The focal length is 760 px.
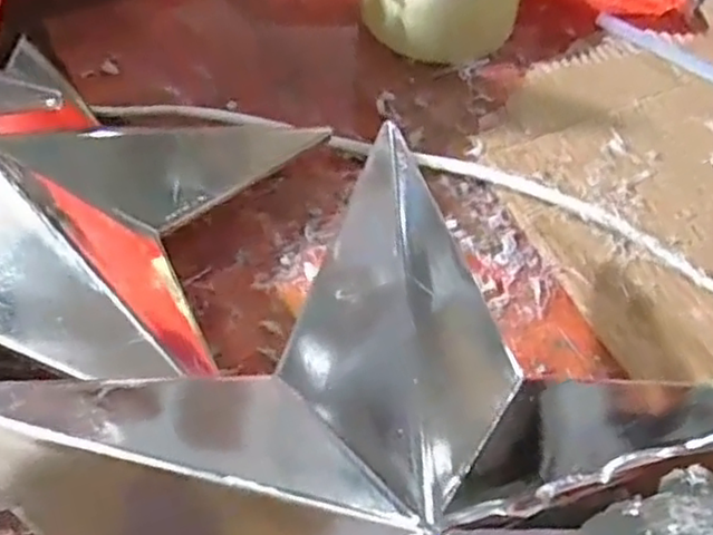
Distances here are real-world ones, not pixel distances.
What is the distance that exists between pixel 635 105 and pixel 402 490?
28.0 cm

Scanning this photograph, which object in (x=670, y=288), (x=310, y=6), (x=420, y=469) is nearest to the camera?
(x=420, y=469)

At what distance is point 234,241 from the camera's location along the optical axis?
32.8 cm

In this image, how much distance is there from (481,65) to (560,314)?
15.0cm

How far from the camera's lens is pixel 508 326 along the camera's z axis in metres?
0.312

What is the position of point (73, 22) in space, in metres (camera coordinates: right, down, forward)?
(-0.143, -0.124, 0.395)

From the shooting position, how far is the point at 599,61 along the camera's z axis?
1.309 feet

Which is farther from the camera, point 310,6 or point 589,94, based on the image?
point 310,6

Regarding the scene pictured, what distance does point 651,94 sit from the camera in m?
0.385

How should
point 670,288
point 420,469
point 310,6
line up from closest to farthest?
1. point 420,469
2. point 670,288
3. point 310,6

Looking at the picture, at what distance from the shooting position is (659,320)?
12.17 inches

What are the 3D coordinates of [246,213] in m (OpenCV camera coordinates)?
(-0.048, -0.024, 0.336)

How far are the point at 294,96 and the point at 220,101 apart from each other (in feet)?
0.118

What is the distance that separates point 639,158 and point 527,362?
0.124 m

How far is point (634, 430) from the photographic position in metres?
0.195

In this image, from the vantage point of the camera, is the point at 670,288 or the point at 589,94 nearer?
the point at 670,288

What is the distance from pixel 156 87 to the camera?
1.238ft

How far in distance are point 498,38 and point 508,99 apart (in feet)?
0.138

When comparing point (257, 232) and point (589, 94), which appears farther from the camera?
point (589, 94)

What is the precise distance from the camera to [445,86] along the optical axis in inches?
15.27

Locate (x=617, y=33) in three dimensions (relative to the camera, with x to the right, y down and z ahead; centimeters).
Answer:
(14.3, -12.7, 41.2)

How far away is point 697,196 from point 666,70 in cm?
8.9

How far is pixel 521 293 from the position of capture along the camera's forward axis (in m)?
0.321
